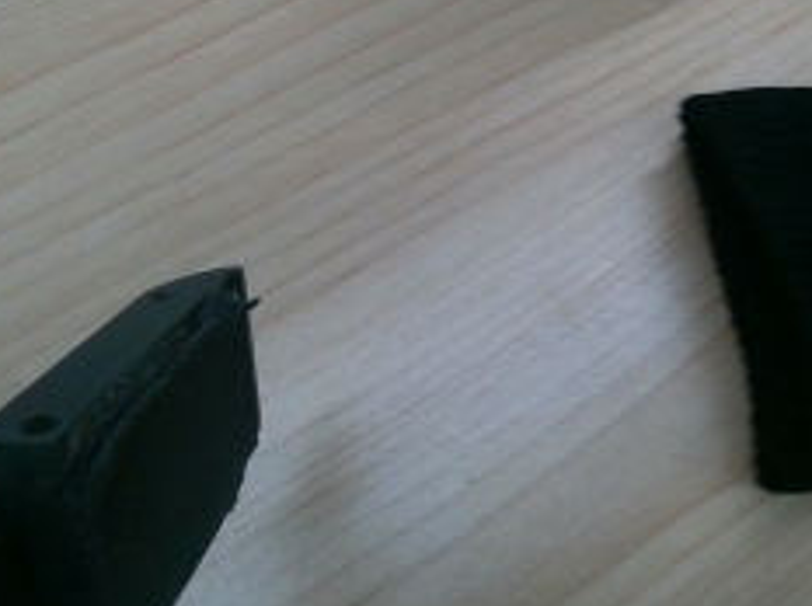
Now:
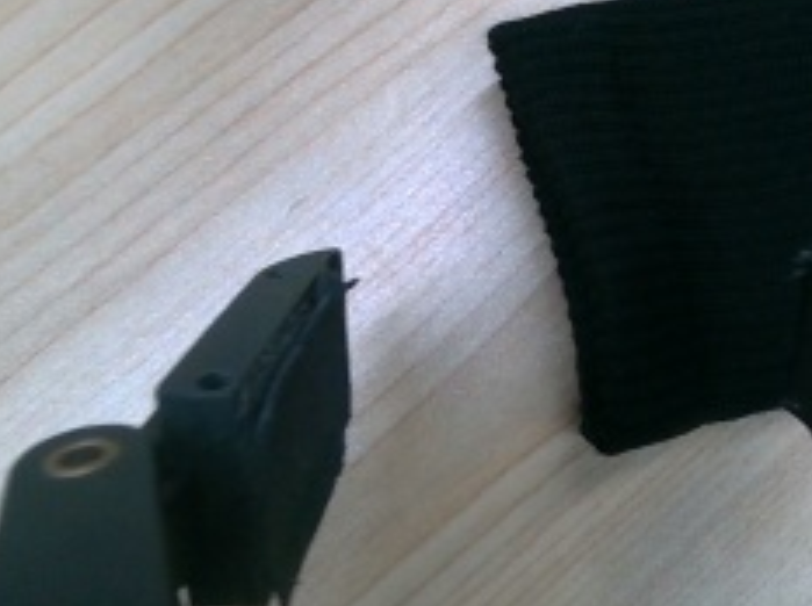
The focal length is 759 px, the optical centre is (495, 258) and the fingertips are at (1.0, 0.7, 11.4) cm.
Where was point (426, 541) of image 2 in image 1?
[589, 585]
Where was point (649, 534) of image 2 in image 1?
out of view
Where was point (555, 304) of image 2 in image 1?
[728, 356]
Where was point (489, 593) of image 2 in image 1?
out of view
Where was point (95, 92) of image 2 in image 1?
[312, 130]
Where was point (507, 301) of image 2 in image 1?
[678, 351]
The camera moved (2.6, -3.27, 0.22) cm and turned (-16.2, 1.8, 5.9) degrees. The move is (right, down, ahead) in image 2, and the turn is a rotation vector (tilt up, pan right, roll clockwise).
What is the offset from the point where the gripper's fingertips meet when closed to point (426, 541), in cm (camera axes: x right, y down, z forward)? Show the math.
In image 1: (589, 585)
Lens distortion: small
With the camera's turn undone = (589, 585) rotated by (16.2, -1.8, -5.9) degrees = (579, 343)
Parallax in y = 343 − 541 = -198 px
Pixels from centre = 343 − 258 = 85 px
Depth = (focal length × move down − pixels from centre × move ahead) / parallax = (759 × (-3.27) − 85 × 0.22) / (-198) = (-2481.93 − 18.7) / (-198) = -2500.63 / (-198) = 12.6 cm
Right of the camera = (x − centre x) × depth / focal length = (426 − 495) × 12.6 / 759 = -1.1 cm
Down from the camera = (y − centre y) × depth / focal length = (541 − 258) × 12.6 / 759 = 4.7 cm
Offset = (right, down, depth) − fingertips = (-1.1, 4.7, 12.6) − (1.0, 0.7, 11.4) = (-2.1, 4.0, 1.2) cm
Between the fingers? no
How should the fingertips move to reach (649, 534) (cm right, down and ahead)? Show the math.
In image 1: out of view, so can't triangulate
Depth ≈ 12.8 cm
Right of the camera = (x − centre x) × depth / focal length = (649 − 495) × 12.8 / 759 = 2.6 cm
Down from the camera = (y − centre y) × depth / focal length = (534 − 258) × 12.8 / 759 = 4.7 cm
Offset = (right, down, depth) − fingertips = (2.6, 4.7, 12.8) − (1.0, 0.7, 11.4) = (1.6, 4.0, 1.4) cm
Between the fingers? no
